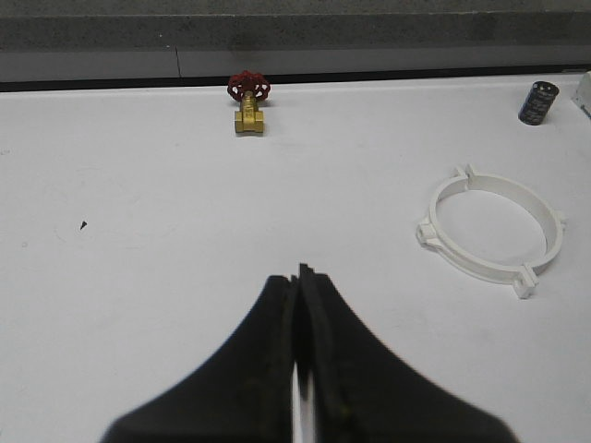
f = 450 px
distance from camera to the spot at x=331, y=146?
Answer:
about 20.8 inches
depth from camera for the spot at x=22, y=150
Answer:
about 19.6 inches
what is distance of the spot at x=549, y=297 to the camera
Answer:
about 15.7 inches
depth from camera for the spot at x=334, y=230
Answer:
about 17.4 inches
How far is the spot at x=560, y=126 away from the spot at x=549, y=297?
Answer:
about 10.3 inches
quick q: the spot at x=25, y=330 under 7 inches from the cam?
Answer:
no
